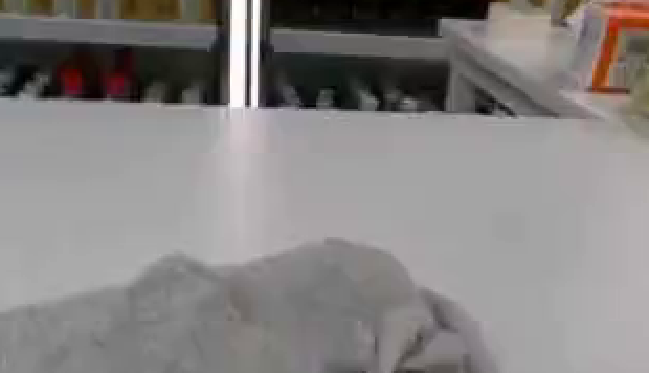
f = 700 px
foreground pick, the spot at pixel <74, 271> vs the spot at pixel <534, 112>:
The spot at pixel <74, 271>
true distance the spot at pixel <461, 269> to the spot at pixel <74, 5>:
43 inches
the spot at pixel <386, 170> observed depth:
19 inches
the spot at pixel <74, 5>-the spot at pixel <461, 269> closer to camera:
The spot at pixel <461, 269>
